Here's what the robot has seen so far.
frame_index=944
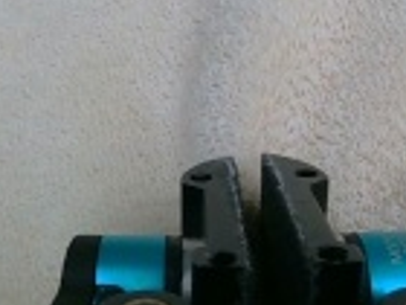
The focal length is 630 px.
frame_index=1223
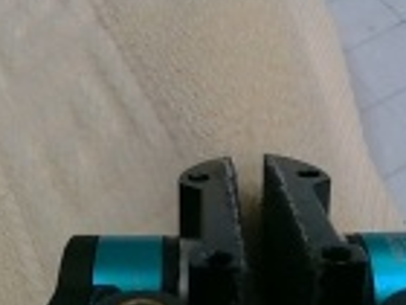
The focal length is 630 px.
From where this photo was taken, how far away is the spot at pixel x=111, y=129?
about 16.7 centimetres

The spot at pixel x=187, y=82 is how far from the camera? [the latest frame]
about 16.1 centimetres

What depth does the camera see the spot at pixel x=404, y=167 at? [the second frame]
about 15.4 centimetres

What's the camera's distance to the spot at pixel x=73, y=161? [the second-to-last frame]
about 15.8 centimetres

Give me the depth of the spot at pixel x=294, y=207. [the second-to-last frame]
about 9.1 centimetres

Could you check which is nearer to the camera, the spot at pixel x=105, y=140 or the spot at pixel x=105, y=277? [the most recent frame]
the spot at pixel x=105, y=277

